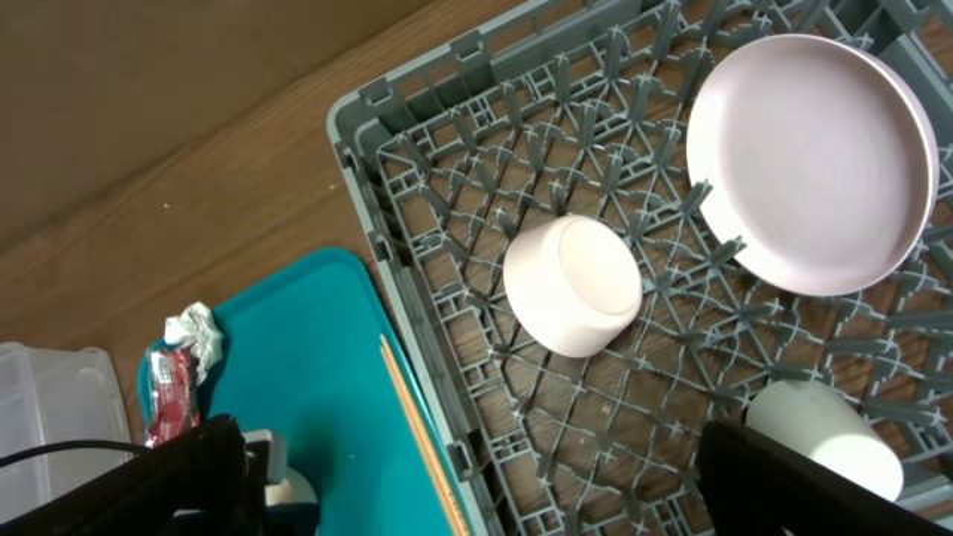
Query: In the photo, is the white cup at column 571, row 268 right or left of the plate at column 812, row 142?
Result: left
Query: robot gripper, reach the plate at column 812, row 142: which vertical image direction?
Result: up
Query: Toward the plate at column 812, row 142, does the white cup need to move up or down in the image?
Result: up
